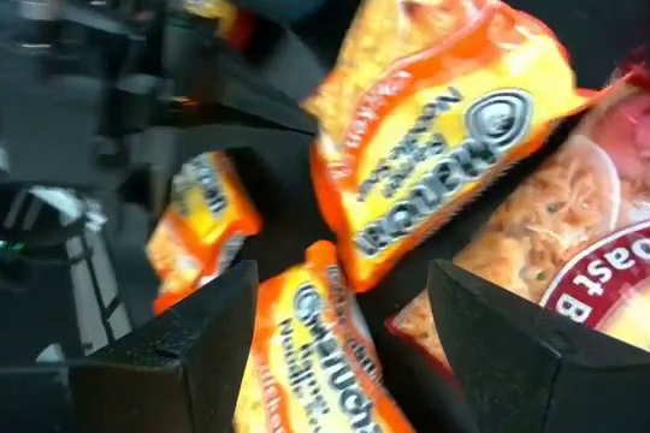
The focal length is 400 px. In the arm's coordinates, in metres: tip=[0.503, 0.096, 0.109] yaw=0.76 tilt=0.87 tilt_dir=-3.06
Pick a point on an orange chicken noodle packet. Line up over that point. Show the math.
Orange chicken noodle packet: pixel (444, 95)
Going straight down, the gripper lands at: (442, 280)
Error right in the picture ≈ 0.002 m
Error up in the picture ≈ 0.075 m
Picture right, in the arm's axes = (cos(yaw), sin(yaw)) = (cos(0.76), sin(0.76)) = (0.725, 0.689)
Picture up, in the arm's axes = (-sin(yaw), cos(yaw)) = (-0.689, 0.725)
Move = error right · picture right + error up · picture up = 0.002 · (0.725, 0.689) + 0.075 · (-0.689, 0.725) = (-0.050, 0.056) m
Target = tip + move = (0.503, 0.096) + (-0.050, 0.056) = (0.453, 0.152) m
Distance to move = √((-0.050)² + 0.056²) = 0.075 m
Lined up to begin with (within 0.02 m)? 0.075 ≥ 0.02, so no
